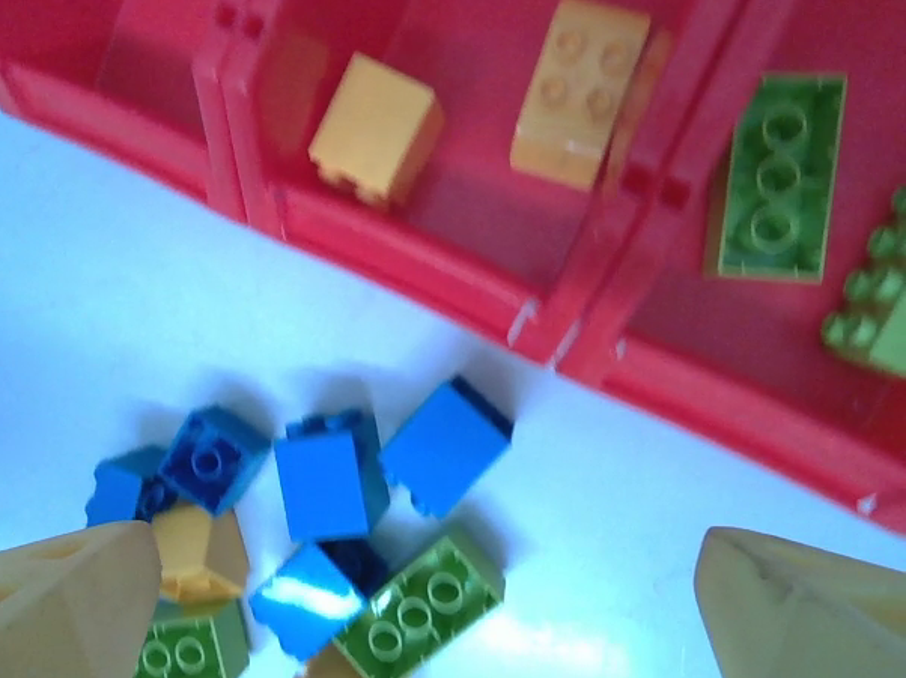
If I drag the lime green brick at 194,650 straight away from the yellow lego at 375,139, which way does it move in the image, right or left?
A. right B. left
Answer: B
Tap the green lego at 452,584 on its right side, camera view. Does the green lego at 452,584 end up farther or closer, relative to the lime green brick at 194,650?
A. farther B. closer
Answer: B
